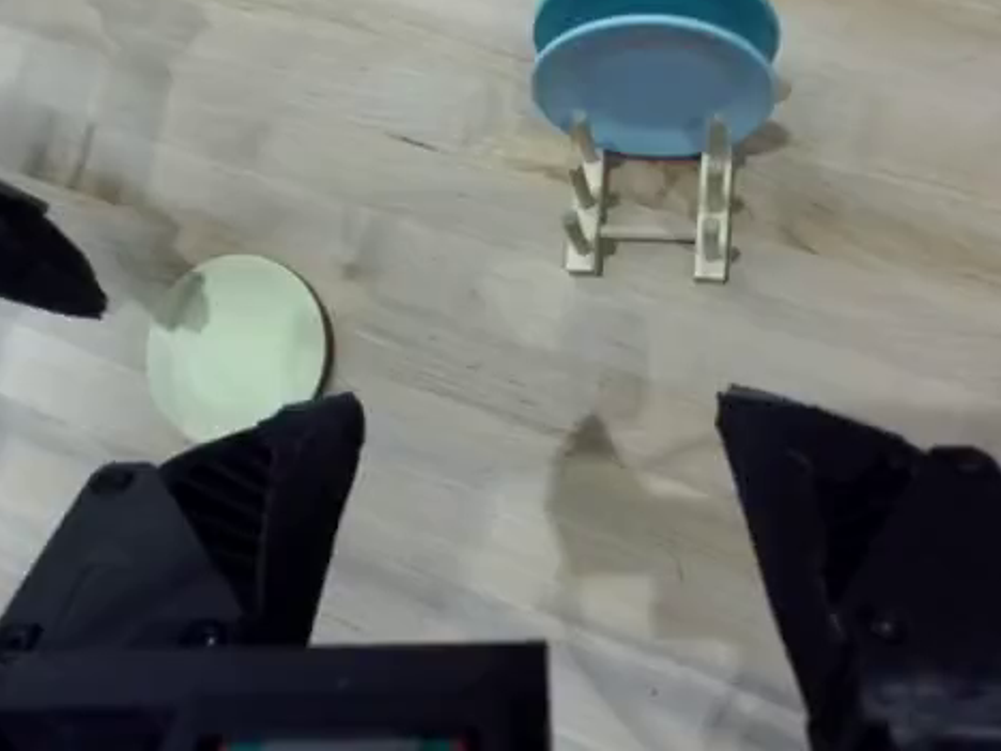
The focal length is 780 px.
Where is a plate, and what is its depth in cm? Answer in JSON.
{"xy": [657, 73], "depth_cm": 35.1}
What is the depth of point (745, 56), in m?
0.327
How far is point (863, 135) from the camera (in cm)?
41.1
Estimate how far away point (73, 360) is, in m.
0.488
